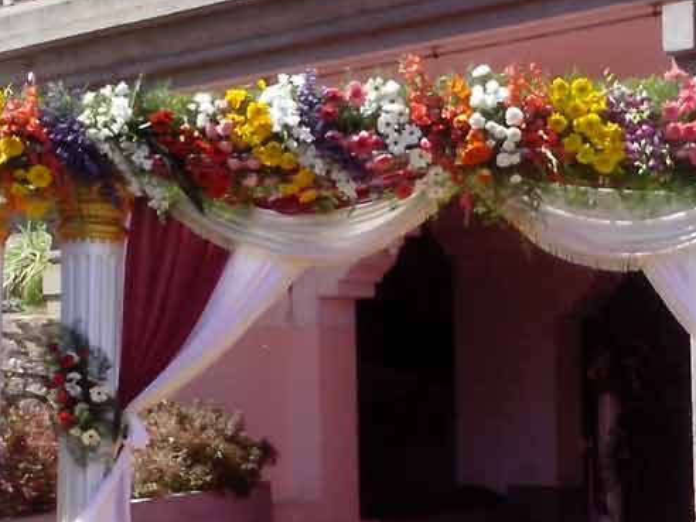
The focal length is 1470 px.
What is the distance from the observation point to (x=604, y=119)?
22.9ft

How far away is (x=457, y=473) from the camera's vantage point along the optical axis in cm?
1552

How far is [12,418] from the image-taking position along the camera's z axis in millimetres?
9894

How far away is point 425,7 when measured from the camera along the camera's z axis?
10776 millimetres

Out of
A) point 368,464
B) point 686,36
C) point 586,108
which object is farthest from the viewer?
point 368,464

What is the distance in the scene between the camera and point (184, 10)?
11.9m

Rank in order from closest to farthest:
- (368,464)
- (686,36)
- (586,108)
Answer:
(586,108)
(686,36)
(368,464)

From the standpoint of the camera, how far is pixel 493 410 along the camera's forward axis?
607 inches

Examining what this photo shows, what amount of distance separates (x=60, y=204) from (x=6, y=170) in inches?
13.1

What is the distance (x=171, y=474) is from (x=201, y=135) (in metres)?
4.46

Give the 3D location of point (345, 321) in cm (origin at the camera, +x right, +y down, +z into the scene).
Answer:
(-2, 54, 1293)

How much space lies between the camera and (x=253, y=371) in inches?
508

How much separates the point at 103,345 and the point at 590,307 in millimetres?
8682

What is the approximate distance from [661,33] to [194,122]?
4.41 meters

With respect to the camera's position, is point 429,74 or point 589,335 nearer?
point 429,74

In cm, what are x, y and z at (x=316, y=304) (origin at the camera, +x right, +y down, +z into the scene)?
(-27, 38, 1266)

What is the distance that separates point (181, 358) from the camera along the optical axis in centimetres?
744

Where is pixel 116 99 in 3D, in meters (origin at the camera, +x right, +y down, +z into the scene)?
(-1.09, -0.76, 7.14)

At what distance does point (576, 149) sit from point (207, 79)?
5.78 m

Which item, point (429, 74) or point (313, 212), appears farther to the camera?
point (429, 74)

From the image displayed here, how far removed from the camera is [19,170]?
7.16 meters

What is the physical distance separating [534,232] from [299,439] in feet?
19.1

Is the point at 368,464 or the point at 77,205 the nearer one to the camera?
the point at 77,205
